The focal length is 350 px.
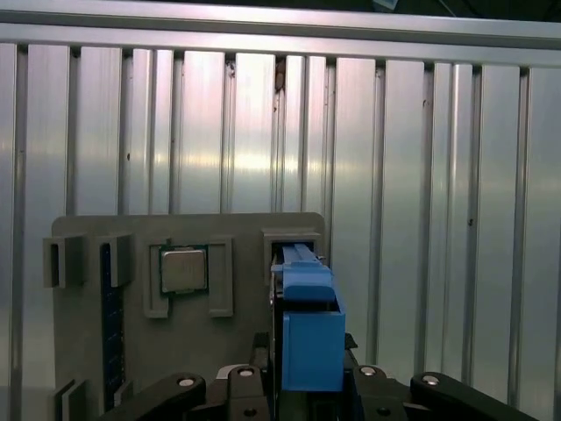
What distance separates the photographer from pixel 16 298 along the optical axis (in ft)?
0.878

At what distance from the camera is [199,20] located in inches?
10.66

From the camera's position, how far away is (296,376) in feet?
0.383

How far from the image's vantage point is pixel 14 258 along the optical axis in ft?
0.877

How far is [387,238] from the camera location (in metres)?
0.279

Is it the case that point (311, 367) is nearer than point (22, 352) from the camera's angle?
Yes

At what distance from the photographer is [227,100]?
276mm

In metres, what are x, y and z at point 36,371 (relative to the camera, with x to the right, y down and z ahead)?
(-0.189, 0.122, 0.268)

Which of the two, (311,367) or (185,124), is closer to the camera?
(311,367)

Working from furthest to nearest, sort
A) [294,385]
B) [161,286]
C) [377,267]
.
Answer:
[377,267]
[161,286]
[294,385]

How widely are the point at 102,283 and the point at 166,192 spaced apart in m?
0.080

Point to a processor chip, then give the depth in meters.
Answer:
(182, 269), 0.255 meters

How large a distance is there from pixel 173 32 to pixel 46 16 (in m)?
0.097

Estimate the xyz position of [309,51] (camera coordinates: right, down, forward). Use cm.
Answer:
(2.5, -12.9, 27.5)

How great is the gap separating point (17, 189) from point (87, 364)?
0.479 ft

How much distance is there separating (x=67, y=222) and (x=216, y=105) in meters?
0.144

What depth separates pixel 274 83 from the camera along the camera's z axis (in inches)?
10.88

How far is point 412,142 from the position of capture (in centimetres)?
27.9
